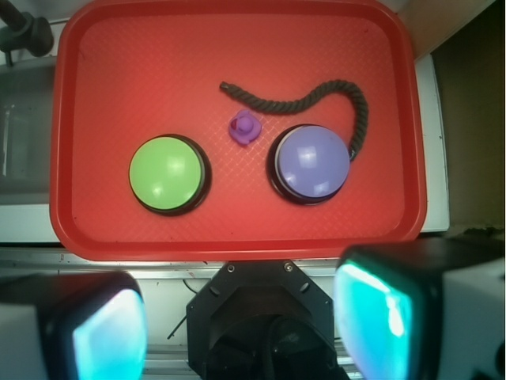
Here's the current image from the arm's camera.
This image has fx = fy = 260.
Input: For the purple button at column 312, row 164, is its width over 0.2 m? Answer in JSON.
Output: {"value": false}
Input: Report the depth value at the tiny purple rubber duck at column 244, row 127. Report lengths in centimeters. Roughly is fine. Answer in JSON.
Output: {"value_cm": 26}
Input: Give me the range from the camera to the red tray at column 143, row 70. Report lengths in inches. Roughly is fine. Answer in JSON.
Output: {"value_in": 11}
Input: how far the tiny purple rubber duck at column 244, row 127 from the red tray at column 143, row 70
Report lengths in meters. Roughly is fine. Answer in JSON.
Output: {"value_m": 0.14}
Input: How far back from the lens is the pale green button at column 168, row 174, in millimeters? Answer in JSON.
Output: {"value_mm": 252}
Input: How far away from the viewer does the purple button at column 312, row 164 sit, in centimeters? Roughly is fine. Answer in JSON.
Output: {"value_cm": 25}
